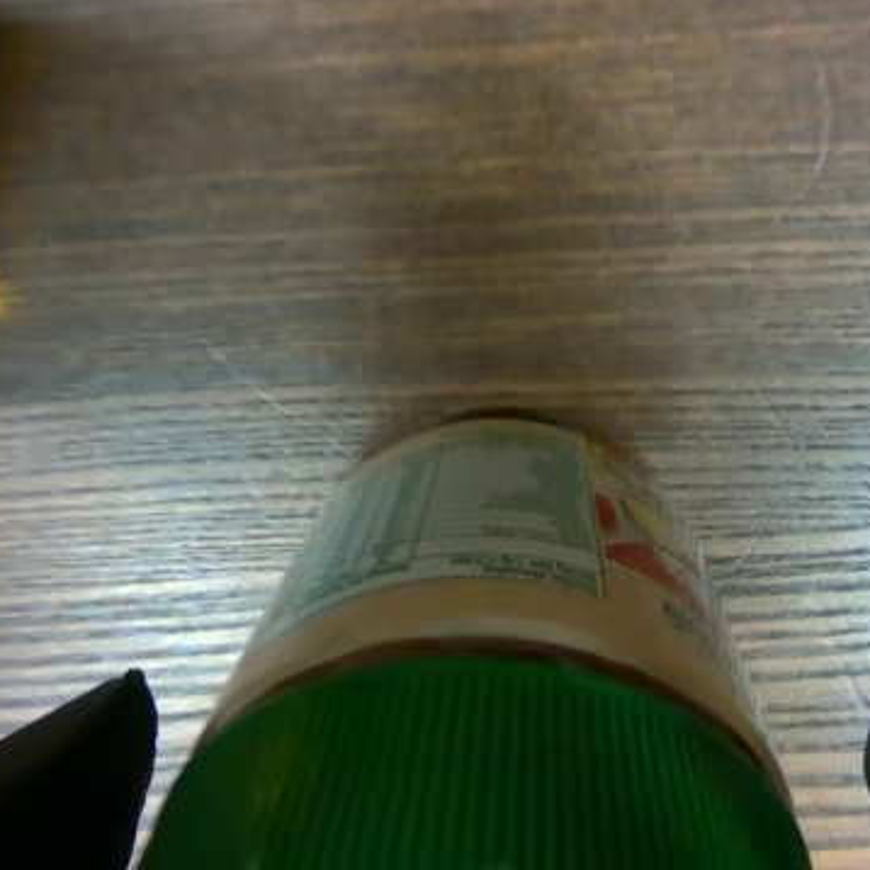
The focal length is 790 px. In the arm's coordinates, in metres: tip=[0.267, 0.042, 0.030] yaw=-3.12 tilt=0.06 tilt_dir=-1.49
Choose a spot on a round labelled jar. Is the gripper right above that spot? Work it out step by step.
Round labelled jar: pixel (487, 713)
Where the gripper would land: (511, 541)
Offset right in the image ≈ -0.002 m
Offset up in the image ≈ 0.021 m (measured parallel to the ground, though from here the point appears below the landing spot)
Image right, in the arm's axes = (cos(yaw), sin(yaw)) = (cos(-3.12), sin(-3.12)) = (-1.000, -0.022)
Image up, in the arm's axes = (-sin(yaw), cos(yaw)) = (0.022, -1.000)
Move = offset right × image right + offset up × image up = -0.002 × (-1.000, -0.022) + 0.021 × (0.022, -1.000) = (0.002, -0.021) m
New position = tip + move = (0.267, 0.042) + (0.002, -0.021) = (0.269, 0.021) m
Length of the move = √(0.002² + (-0.021)²) = 0.021 m
Lined up (within 0.02 m)? 0.021 ≥ 0.02, so no
